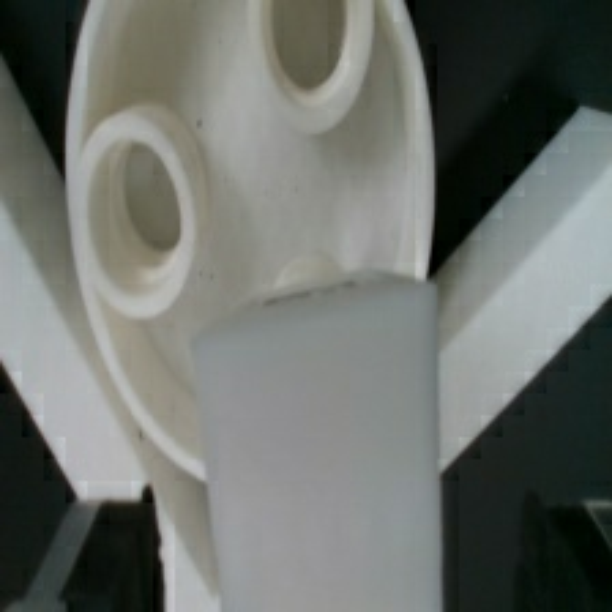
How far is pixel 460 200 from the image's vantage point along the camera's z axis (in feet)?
0.49

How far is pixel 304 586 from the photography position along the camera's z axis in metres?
0.07

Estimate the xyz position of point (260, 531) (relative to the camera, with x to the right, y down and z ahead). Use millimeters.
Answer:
(-8, 20, 67)

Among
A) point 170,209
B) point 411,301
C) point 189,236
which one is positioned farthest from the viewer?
point 170,209

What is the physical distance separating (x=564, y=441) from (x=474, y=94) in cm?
8.8

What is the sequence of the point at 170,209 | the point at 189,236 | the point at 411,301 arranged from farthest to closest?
1. the point at 170,209
2. the point at 189,236
3. the point at 411,301

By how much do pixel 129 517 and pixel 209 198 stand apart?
0.07 metres

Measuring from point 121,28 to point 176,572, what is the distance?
0.313 feet

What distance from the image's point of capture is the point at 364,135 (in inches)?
5.39

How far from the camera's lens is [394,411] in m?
0.07

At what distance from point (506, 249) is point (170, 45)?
0.11 m

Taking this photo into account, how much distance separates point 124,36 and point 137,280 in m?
0.04

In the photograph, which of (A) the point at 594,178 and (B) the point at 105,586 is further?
(A) the point at 594,178

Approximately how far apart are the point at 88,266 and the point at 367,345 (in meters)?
0.09

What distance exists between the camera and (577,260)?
0.12 meters

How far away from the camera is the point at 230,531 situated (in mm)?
67

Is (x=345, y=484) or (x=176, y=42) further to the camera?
(x=176, y=42)

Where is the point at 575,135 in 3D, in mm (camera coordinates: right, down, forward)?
(85, -30, 140)

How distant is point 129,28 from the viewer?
123mm

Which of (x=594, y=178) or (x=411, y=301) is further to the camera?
(x=594, y=178)

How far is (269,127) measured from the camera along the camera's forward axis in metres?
0.14

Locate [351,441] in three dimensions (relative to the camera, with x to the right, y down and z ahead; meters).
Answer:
(0.006, 0.012, 0.065)

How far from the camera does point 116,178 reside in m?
0.13
